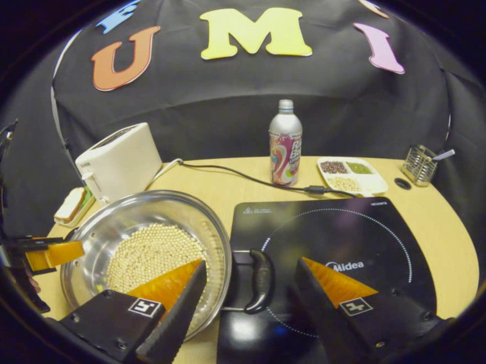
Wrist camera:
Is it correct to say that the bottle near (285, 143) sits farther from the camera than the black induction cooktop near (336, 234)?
yes
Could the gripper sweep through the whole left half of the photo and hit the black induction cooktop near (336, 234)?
no
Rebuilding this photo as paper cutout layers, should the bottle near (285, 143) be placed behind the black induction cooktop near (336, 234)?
yes
